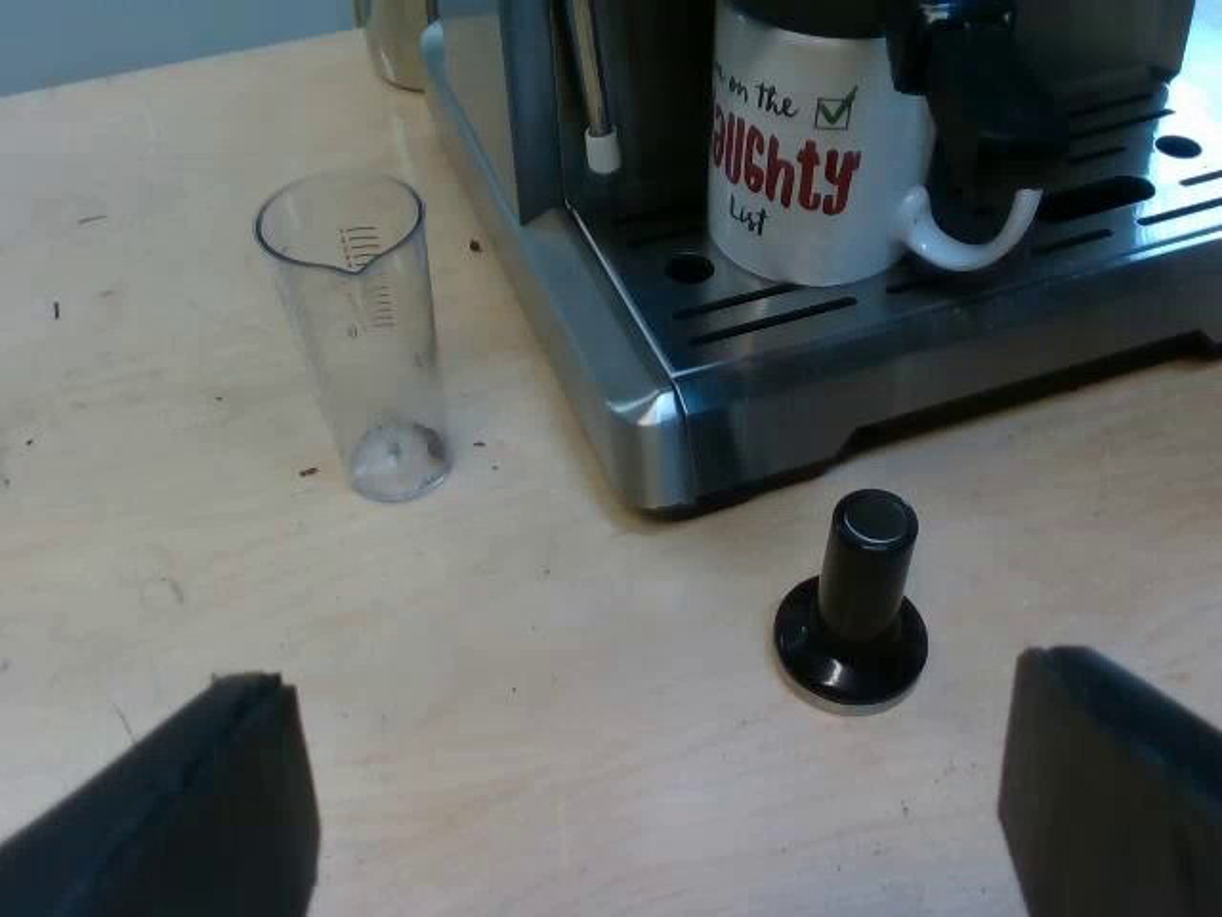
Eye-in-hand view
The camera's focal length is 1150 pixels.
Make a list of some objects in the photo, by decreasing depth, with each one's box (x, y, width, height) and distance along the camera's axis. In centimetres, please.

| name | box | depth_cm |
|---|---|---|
| silver espresso machine | [422, 0, 800, 512] | 44.4 |
| clear measuring cup | [256, 170, 195, 332] | 39.2 |
| white mug | [708, 0, 333, 287] | 38.6 |
| black coffee tamper | [773, 489, 155, 224] | 36.3 |

